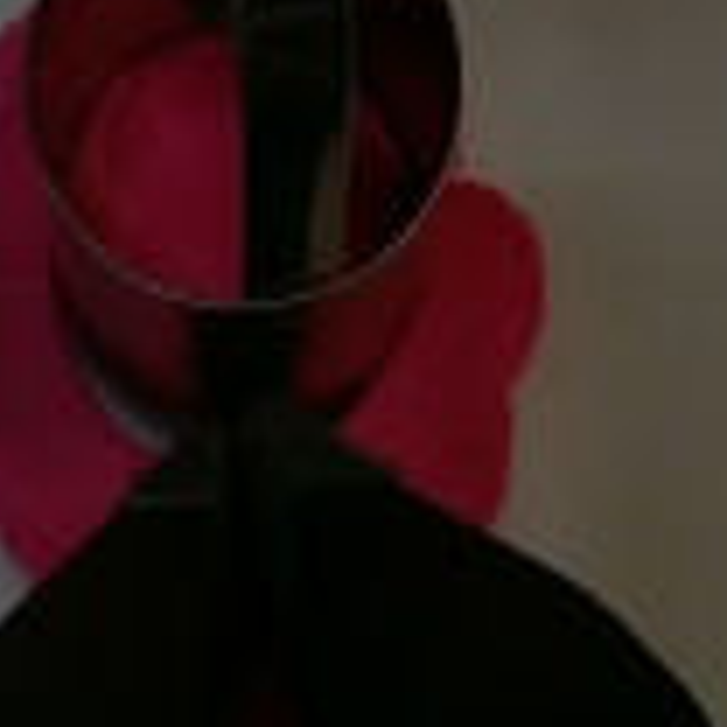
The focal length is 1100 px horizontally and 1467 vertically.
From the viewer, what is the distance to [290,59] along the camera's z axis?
11.6 centimetres

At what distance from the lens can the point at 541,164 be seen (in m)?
0.174

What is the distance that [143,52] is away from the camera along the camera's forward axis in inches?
5.88

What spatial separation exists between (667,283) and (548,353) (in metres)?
0.021

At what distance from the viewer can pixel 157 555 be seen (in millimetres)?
104

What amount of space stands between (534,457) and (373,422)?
0.027 metres

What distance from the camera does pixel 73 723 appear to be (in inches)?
3.08

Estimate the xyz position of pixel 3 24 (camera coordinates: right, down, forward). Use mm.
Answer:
(-58, -41, 168)

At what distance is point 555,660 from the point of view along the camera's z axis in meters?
0.086

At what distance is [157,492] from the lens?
0.390 ft

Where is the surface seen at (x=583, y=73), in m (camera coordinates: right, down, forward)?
(0.035, -0.035, 0.181)

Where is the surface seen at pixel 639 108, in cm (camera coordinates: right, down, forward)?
(4.3, -3.1, 18.0)

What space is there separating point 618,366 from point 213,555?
0.255 ft

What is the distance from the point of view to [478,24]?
0.182 metres

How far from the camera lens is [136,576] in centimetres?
10.0
